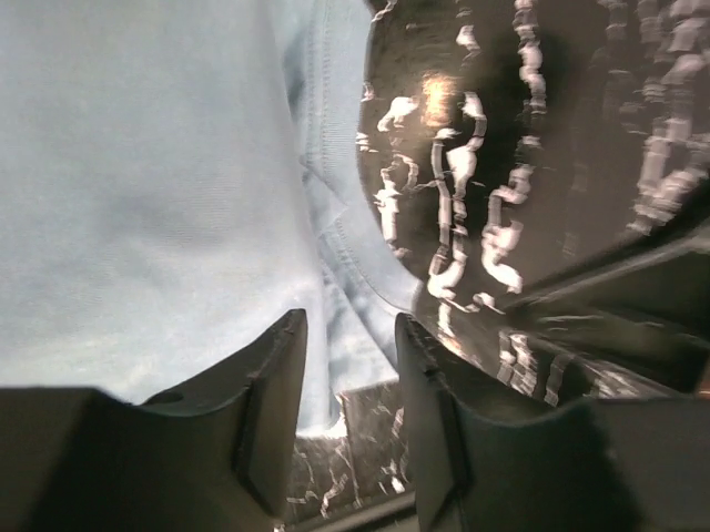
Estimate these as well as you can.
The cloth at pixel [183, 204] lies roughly 10.7 cm from the fingertips.
